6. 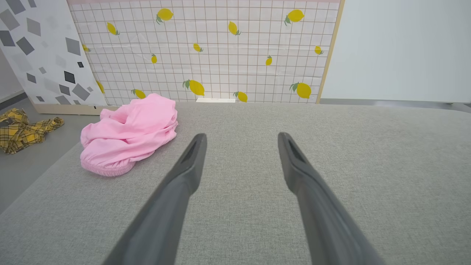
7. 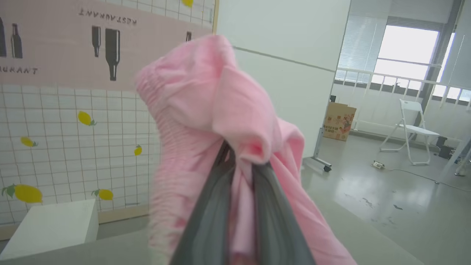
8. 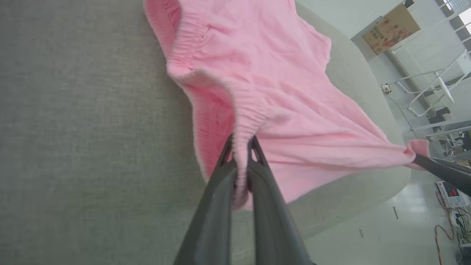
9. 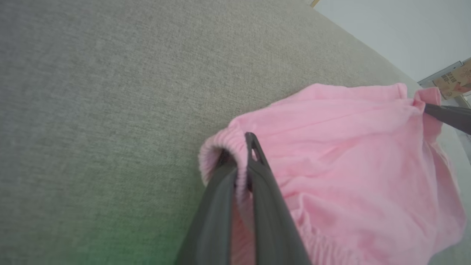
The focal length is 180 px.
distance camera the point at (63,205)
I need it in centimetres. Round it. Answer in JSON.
{"answer_cm": 7}

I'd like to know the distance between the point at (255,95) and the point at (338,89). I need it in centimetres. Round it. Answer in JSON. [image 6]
{"answer_cm": 53}

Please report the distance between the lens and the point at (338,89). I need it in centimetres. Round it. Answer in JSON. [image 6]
{"answer_cm": 107}

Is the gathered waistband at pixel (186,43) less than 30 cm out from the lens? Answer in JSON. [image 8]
{"answer": true}

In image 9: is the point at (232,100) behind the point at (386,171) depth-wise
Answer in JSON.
{"answer": false}

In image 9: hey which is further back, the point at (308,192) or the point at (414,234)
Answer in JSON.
{"answer": "point at (414,234)"}

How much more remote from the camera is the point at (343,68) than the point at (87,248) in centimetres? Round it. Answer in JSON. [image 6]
{"answer_cm": 79}

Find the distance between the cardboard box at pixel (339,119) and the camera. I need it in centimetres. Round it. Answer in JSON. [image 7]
{"answer_cm": 265}

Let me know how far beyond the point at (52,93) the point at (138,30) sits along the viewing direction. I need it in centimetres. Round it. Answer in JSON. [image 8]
{"answer_cm": 4}

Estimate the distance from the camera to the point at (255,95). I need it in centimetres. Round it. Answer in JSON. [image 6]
{"answer_cm": 99}

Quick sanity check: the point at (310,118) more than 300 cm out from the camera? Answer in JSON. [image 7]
{"answer": false}

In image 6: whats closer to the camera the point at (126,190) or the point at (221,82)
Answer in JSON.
{"answer": "point at (126,190)"}

